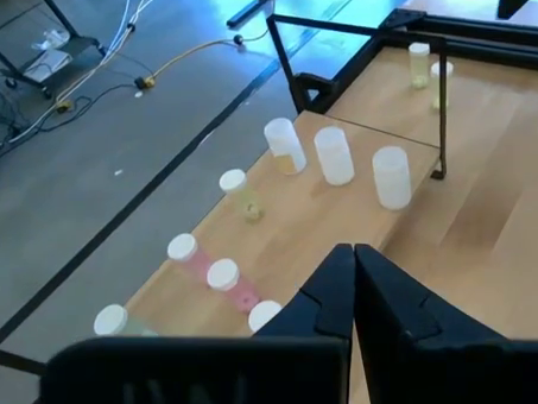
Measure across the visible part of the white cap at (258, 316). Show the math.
True size ≈ 2.5 cm
Opposite edges: (249, 326), (274, 302)
Size in pixels = √((274 - 249)² + (326 - 302)²) = 35 px
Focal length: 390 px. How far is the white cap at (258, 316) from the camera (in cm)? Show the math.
Depth = focal length × true size / size in pixels = 390 × 2.5 / 35 = 27.9 cm
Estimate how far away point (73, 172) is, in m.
2.121
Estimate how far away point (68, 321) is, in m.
1.505
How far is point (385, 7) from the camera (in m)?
2.408
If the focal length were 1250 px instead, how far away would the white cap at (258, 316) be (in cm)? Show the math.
Depth = focal length × true size / size in pixels = 1250 × 2.5 / 35 = 89.3 cm
